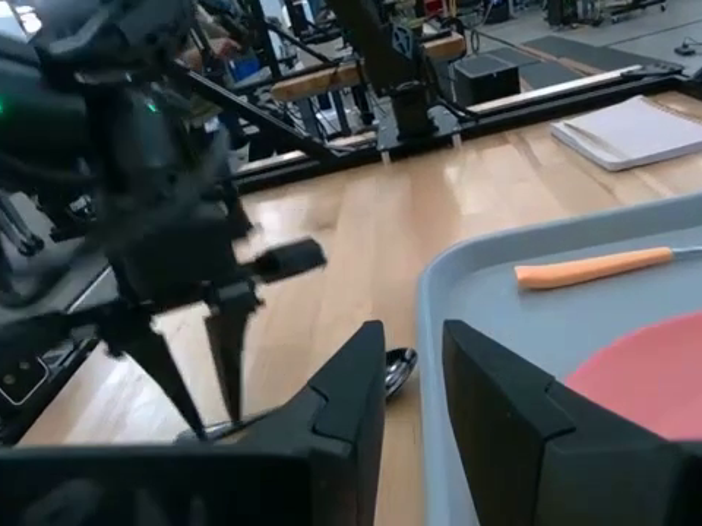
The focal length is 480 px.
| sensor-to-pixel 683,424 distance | 20.6 cm |
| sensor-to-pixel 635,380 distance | 22.9 cm |
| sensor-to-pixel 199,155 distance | 26.7 cm |
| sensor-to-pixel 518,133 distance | 66.5 cm |
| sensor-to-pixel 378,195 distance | 60.8 cm |
